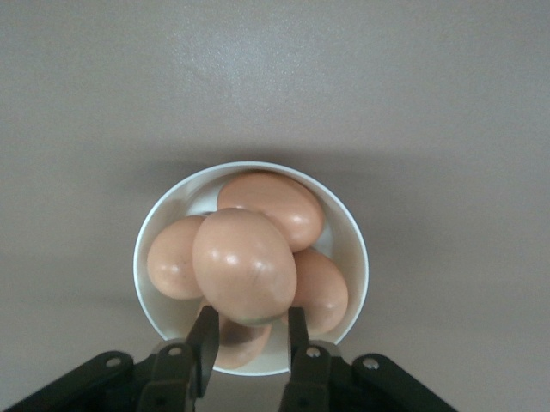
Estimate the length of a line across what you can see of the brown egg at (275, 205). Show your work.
True size ≈ 5.2 cm
Opposite edges: (231, 180), (320, 231)
Size in pixels = √((320 − 231)² + (231 − 180)²) = 103 px
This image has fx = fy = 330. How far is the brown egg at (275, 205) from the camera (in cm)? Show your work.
Distance from the camera = focal length × true size ÷ size in pixels = 330 × 5.2 ÷ 103 = 16.7 cm
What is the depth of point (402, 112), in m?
0.189
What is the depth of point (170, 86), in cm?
18.6
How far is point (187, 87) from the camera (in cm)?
18.6
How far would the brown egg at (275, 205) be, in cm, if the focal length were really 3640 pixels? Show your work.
Distance from the camera = focal length × true size ÷ size in pixels = 3640 × 5.2 ÷ 103 = 183.8 cm
